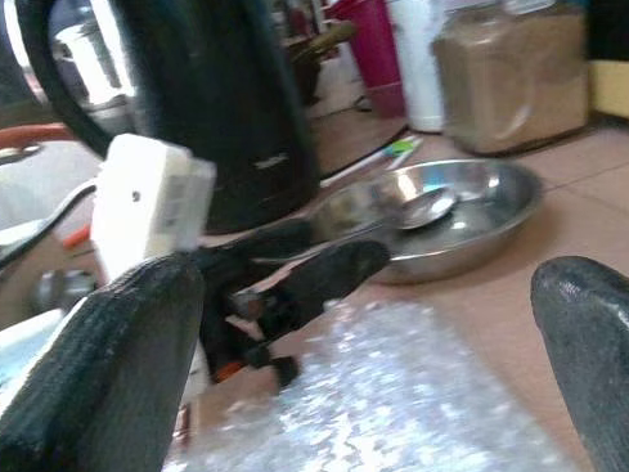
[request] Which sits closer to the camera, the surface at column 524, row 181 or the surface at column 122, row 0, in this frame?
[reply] the surface at column 524, row 181
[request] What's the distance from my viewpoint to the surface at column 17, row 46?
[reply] approx. 36.9 cm
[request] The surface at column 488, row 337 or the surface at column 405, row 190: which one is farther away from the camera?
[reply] the surface at column 405, row 190
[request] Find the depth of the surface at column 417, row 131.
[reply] approx. 64.7 cm
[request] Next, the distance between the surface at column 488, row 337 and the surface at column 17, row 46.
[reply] approx. 36.0 cm
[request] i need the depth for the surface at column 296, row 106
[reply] approx. 48.3 cm
